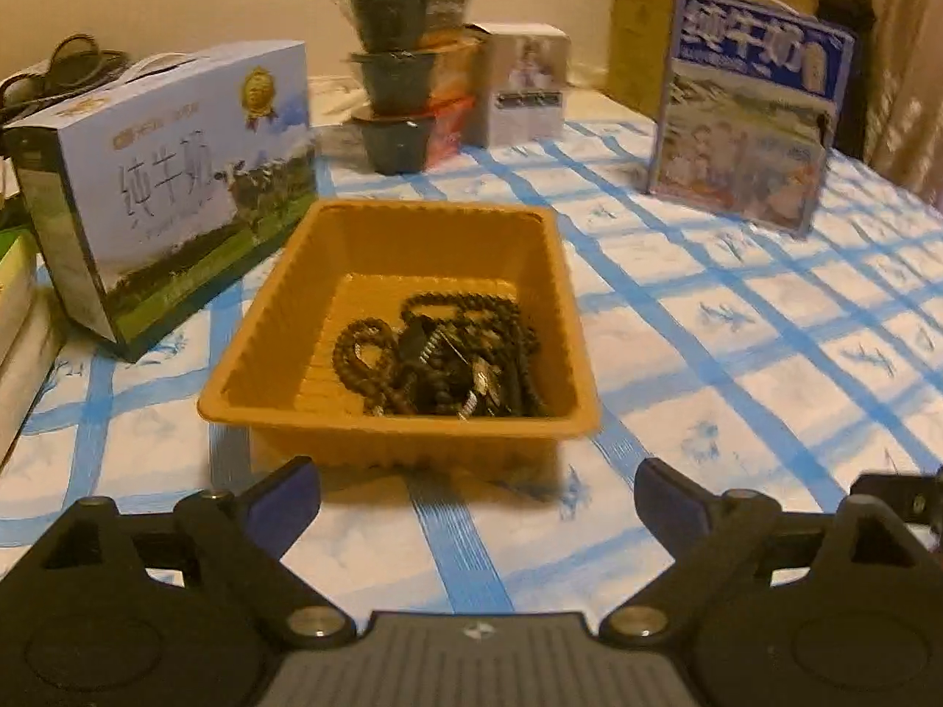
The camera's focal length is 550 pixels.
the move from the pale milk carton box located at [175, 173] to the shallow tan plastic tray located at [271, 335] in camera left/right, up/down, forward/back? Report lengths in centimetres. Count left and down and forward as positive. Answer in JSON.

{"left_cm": -10.5, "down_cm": 12.8, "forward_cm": -3.6}

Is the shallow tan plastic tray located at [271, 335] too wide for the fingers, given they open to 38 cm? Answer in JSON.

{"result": false}

